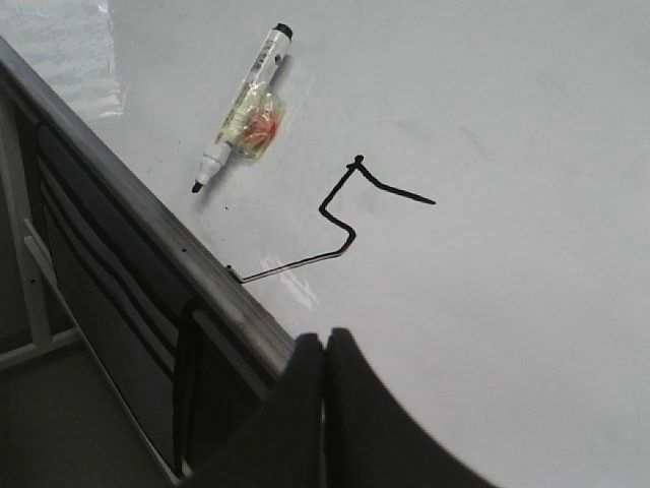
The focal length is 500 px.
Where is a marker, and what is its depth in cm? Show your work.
Location: (274, 50)
Endpoints: (197, 191), (287, 27)
Size in the image = √((287 − 197)² + (191 − 27)²) = 187 px
True size ≈ 13.6 cm
Distance = focal length × true size ÷ size in the image = 500 × 13.6 ÷ 187 = 36.4 cm
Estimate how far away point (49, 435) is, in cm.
110.8
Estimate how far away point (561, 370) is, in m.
0.225
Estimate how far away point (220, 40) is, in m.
0.408
